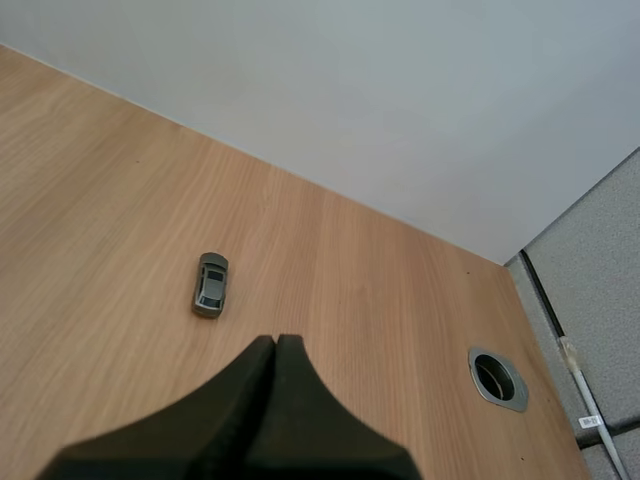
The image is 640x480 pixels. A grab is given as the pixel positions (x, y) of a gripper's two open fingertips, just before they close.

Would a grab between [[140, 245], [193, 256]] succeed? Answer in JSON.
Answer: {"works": false, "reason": "misses"}

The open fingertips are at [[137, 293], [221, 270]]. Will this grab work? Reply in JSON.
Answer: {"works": false, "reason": "finger_hits_object"}

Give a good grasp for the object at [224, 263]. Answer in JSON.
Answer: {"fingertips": [[182, 279], [234, 291]]}

